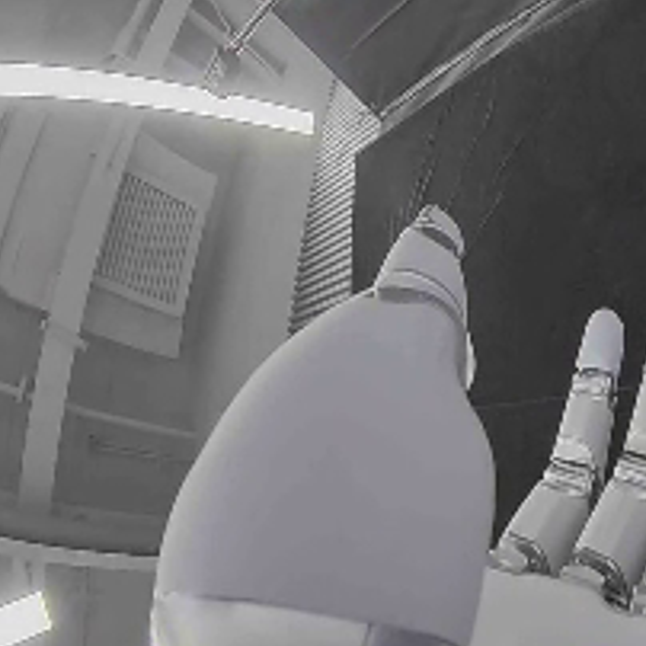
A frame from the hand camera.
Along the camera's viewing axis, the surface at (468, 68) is 108.7 centimeters out.
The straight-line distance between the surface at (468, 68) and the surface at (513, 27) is 15.5 centimeters.
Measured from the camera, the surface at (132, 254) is 201.4 centimeters away.
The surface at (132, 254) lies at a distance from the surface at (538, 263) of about 181.4 centimeters.
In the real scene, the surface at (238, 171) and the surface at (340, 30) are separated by 116.4 centimeters, point to point.
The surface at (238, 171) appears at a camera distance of 232.0 centimeters.
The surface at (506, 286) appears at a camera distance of 80.8 centimeters.
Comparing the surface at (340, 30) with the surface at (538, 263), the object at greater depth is the surface at (340, 30).
